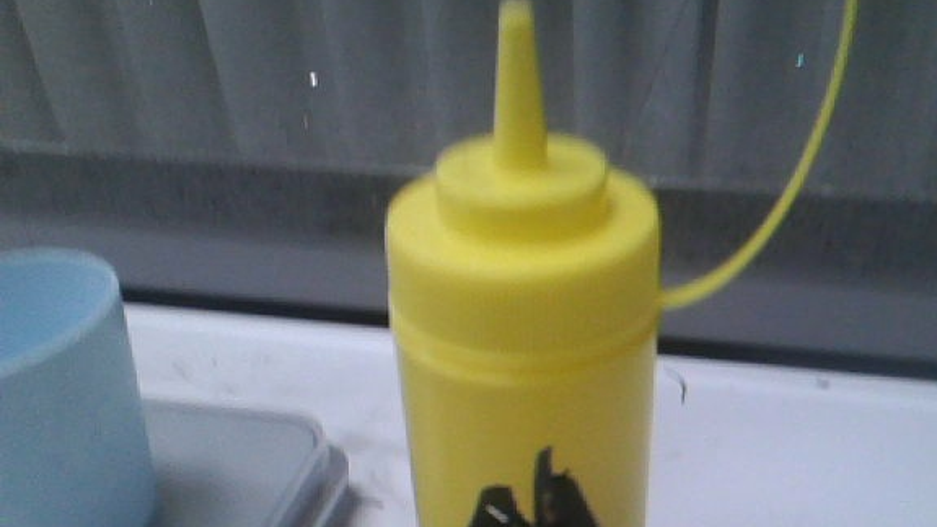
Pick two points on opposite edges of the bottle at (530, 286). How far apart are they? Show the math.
Physical size ≈ 5.8 cm
Edge pixels: (390, 294), (659, 280)
Size in pixels = √((659 − 390)² + (294 − 280)²) = 269 px
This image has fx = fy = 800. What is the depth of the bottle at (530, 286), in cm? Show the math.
Depth = focal length × physical size / size in pixels = 800 × 5.8 / 269 = 17.2 cm
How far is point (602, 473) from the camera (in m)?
0.171
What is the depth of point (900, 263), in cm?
37.1
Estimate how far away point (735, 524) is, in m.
0.324
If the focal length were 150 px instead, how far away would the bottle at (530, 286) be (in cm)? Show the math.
Depth = focal length × physical size / size in pixels = 150 × 5.8 / 269 = 3.2 cm
